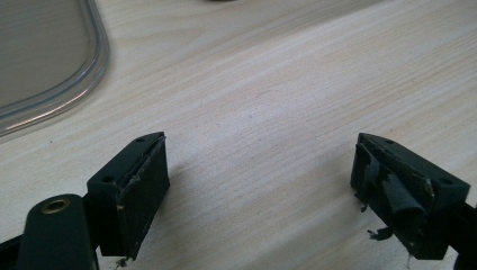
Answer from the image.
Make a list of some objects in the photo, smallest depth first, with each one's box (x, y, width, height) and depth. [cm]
1. black object: [0, 133, 170, 137], 6.5 cm
2. black object: [351, 134, 126, 135], 6.6 cm
3. clear plastic container: [0, 0, 109, 137], 13.8 cm

